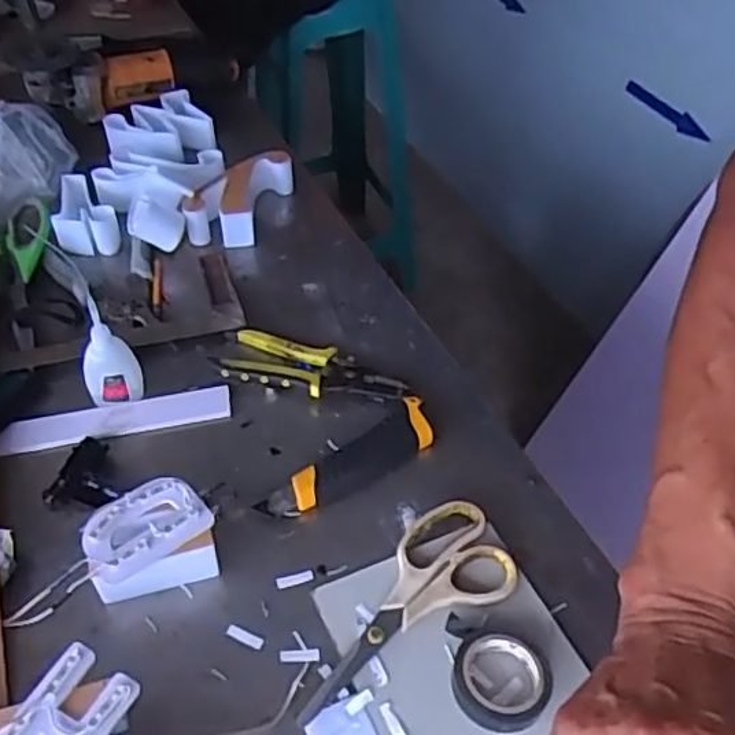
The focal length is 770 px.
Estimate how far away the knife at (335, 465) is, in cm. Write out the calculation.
Edge pixels: (261, 512), (423, 402)
True size across the line of sight ≈ 15.1 cm
Size in pixels = √((423 - 261)² + (512 - 402)²) = 196 px
Distance = focal length × true size / size in pixels = 770 × 15.1 / 196 = 59.3 cm
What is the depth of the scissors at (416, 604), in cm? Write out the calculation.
Edge pixels: (296, 716), (518, 573)
True size across the line of sight ≈ 18.0 cm
Size in pixels = √((518 - 296)² + (716 - 573)²) = 264 px
Distance = focal length × true size / size in pixels = 770 × 18.0 / 264 = 52.5 cm
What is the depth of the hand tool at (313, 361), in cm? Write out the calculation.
Edge pixels: (210, 356), (402, 399)
True size across the line of sight ≈ 16.9 cm
Size in pixels = √((402 - 210)² + (399 - 356)²) = 197 px
Distance = focal length × true size / size in pixels = 770 × 16.9 / 197 = 66.1 cm
